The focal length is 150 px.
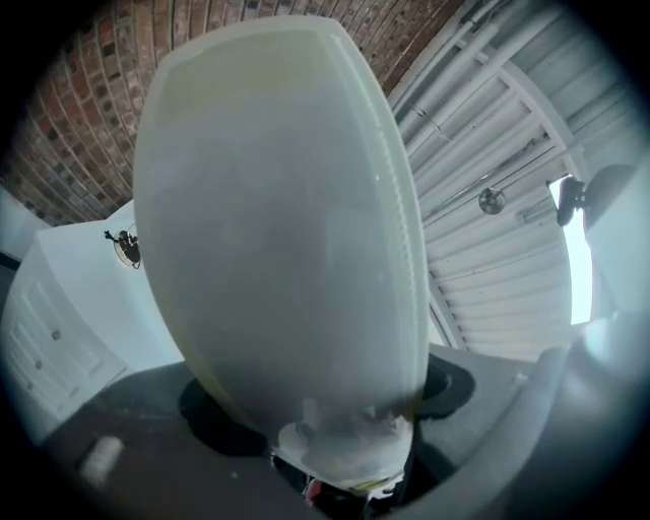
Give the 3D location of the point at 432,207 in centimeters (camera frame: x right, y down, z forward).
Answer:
(110.7, -57.6, 139.2)

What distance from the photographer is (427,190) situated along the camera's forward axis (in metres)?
1.34

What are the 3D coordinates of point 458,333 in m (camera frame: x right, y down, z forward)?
(1.836, 1.009, 1.645)

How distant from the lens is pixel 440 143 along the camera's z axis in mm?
988

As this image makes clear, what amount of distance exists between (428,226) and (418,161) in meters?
0.70

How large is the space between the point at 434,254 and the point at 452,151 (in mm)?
1114

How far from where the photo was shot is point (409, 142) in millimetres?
908

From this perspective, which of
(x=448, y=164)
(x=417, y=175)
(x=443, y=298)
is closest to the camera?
(x=448, y=164)

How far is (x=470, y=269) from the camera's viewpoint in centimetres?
126.9

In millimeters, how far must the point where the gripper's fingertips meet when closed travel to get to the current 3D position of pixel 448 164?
1712

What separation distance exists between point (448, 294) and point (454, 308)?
0.24 m

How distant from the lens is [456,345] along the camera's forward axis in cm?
158.4

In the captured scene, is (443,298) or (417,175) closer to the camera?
(417,175)

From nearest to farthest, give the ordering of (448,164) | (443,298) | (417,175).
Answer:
(448,164) < (417,175) < (443,298)

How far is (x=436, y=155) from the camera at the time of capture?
1.07 metres

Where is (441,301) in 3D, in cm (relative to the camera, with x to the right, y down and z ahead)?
(145.6, 50.4, 167.1)

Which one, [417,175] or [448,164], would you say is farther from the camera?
[417,175]

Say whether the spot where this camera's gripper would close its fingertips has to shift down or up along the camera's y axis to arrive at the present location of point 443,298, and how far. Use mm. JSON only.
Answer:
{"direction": "down", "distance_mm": 421}

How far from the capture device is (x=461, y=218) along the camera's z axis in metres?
1.19

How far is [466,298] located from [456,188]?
4.059ft

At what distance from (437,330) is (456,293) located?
0.55 metres

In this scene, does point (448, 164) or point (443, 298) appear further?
point (443, 298)

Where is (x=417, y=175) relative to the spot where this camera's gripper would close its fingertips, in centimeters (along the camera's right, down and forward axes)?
(91.0, -93.8, 119.6)

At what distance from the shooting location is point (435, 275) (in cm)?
169.8

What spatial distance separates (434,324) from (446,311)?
9.79 inches

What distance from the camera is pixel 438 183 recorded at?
120.9cm
